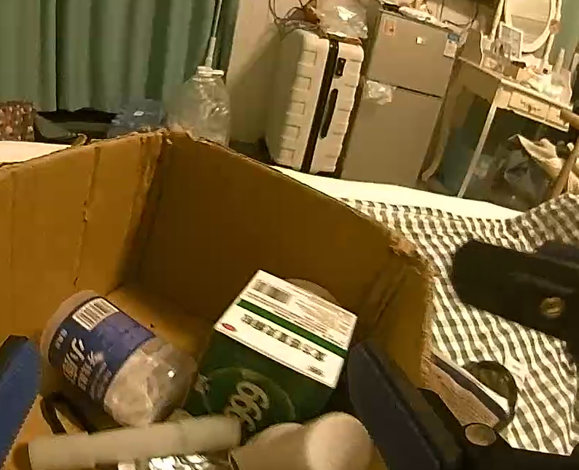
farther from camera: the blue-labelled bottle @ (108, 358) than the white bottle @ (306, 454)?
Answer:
yes
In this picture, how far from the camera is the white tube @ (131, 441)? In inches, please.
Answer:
8.8 in
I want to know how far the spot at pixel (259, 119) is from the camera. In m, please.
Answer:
2.155 m
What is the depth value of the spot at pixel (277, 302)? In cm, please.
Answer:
27.6 cm
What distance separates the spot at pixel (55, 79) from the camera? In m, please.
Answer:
1.845 m
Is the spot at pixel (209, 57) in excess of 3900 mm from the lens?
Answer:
no
